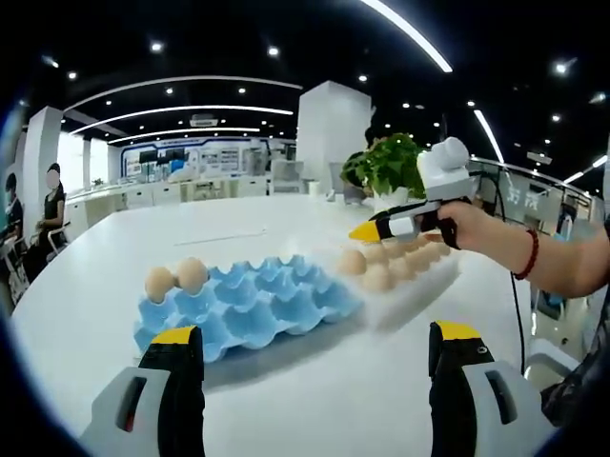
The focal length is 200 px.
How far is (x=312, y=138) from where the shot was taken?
349.6cm

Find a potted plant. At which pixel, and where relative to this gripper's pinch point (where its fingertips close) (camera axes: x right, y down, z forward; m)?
[386,167], offset (0.270, -0.289, 0.543)

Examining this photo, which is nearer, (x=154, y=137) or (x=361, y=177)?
(x=361, y=177)

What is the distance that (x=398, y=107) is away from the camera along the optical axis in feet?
11.997

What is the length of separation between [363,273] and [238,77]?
4.262 m

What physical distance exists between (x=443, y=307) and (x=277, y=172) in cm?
288.1

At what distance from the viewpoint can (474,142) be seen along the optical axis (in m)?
3.419

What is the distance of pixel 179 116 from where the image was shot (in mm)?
4416

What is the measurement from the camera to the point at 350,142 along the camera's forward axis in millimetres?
3413

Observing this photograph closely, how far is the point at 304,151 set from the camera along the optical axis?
3.745 m

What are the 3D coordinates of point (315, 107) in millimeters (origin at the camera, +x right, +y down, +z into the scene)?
(53, -2388, 3300)

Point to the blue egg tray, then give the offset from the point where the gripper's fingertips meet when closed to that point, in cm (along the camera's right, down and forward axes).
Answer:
(257, 306), offset (-5.2, 2.3, 6.5)

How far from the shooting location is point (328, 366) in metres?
0.160

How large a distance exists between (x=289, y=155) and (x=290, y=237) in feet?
20.644

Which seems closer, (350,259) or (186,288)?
(186,288)

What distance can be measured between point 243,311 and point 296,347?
6.5cm

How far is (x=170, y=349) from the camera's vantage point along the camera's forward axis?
63mm

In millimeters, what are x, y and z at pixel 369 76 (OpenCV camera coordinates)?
(1045, -2867, 2773)

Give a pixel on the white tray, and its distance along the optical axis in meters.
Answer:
(419, 281), 0.251 meters

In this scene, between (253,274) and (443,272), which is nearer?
(253,274)
